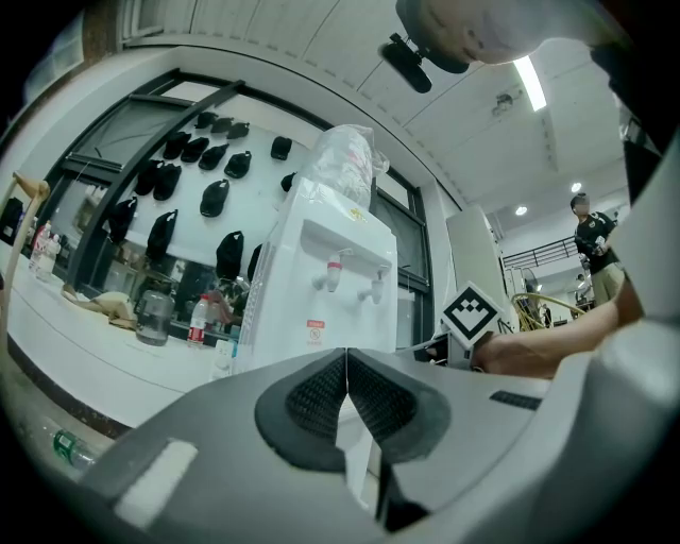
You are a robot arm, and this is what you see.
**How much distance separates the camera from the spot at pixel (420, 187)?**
82.3 inches

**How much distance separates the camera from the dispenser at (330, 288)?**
10.0 inches

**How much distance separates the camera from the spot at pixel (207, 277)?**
26.5 inches

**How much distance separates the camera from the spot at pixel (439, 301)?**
57.6 inches

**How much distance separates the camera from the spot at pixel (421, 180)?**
77.7 inches

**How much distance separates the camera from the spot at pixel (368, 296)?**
13.8 inches

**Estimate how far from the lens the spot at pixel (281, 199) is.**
38.3 inches

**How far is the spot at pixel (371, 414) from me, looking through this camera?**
3.1 inches

